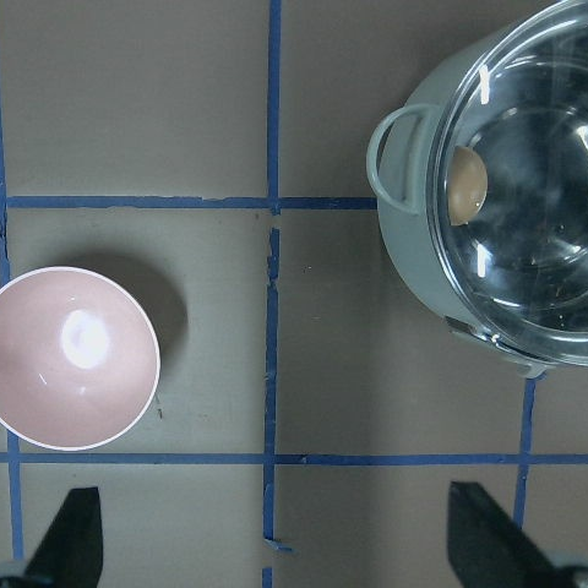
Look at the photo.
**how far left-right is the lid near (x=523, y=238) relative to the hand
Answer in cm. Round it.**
23 cm to the right

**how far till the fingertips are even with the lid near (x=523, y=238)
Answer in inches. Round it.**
Roughly 13 in

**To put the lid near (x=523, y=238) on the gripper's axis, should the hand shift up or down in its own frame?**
Up

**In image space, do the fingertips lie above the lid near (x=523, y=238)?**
No

